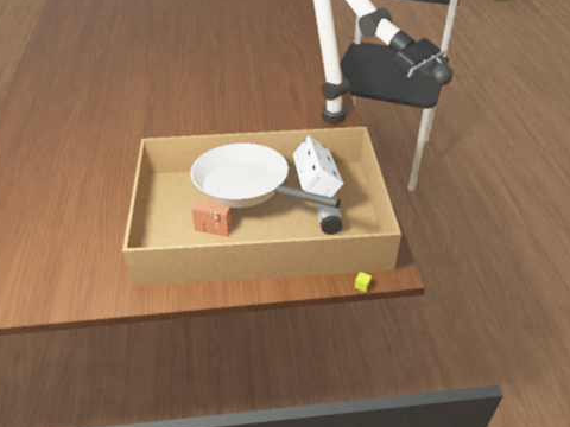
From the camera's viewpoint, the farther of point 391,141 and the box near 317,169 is point 391,141.
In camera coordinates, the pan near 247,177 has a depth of 1.46m.
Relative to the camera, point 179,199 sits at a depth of 1.50m.
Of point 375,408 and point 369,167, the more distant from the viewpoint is point 369,167.
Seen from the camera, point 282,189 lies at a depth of 1.34m.
